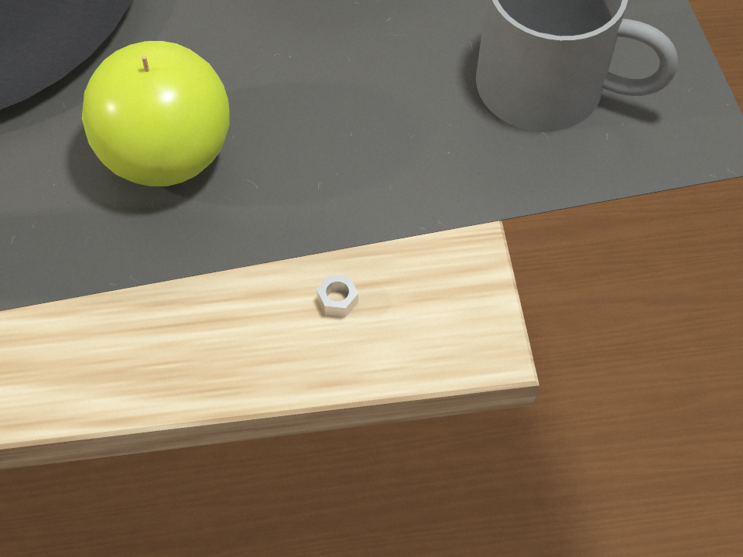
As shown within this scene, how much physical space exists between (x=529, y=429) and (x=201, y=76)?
1.03 meters

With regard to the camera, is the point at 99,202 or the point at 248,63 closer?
the point at 99,202

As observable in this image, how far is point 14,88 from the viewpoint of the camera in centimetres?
70.4

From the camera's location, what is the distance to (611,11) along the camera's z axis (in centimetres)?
68.9

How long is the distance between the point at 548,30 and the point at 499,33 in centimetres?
8.9

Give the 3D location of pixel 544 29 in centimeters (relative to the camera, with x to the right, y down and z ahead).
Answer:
(10.6, -15.3, 74.2)

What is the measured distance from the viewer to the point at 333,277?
0.65 metres

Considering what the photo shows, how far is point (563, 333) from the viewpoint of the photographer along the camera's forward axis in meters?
1.66

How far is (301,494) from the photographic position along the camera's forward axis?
153.7cm

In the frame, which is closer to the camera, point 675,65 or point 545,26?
point 675,65

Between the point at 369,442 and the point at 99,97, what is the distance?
99.6cm

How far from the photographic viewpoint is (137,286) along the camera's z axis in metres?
0.66

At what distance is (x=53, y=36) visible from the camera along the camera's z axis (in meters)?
0.73

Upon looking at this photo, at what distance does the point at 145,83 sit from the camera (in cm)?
63.2

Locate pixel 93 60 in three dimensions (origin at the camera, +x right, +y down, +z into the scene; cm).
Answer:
(-16.9, -13.2, 73.4)

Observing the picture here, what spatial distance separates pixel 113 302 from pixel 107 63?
0.419ft
